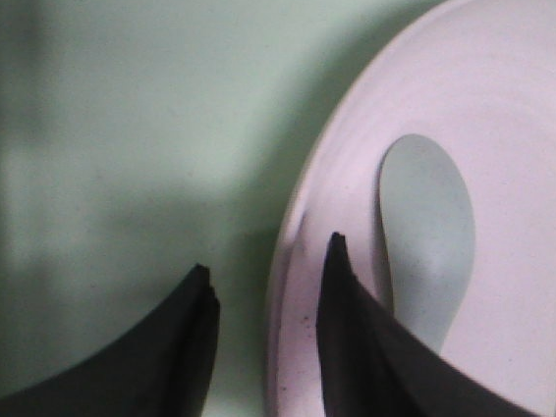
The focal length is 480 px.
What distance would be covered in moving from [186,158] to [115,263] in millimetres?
33

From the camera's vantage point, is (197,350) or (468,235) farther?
(468,235)

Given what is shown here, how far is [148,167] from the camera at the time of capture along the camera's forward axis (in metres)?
0.128

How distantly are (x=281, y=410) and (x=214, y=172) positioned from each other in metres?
0.069

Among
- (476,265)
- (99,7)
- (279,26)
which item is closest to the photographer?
(99,7)

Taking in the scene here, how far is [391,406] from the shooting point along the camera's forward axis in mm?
76

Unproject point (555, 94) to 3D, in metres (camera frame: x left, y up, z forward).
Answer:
(-0.111, 0.045, 0.192)

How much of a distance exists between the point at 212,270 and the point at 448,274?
0.075 m

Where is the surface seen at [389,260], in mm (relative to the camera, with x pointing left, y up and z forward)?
(-35, -16, 150)

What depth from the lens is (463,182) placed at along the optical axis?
0.542ft

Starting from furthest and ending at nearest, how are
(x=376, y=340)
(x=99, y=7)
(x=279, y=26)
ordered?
(x=279, y=26) > (x=99, y=7) > (x=376, y=340)

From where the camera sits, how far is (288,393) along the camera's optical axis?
0.139 m

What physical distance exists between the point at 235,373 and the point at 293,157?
0.066 metres

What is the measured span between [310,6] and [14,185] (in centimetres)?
9.9

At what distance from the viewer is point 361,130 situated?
0.146 meters

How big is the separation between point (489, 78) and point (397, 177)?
5.7 centimetres

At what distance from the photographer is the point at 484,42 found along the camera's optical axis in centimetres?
16.2

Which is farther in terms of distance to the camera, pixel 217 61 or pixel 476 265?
pixel 476 265

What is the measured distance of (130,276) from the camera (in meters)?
0.126

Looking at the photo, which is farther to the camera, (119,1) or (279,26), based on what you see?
(279,26)

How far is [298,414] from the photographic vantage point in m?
0.142

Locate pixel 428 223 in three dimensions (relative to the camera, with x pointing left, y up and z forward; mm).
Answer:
(-47, -5, 151)

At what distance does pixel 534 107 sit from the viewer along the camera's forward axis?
7.50 inches
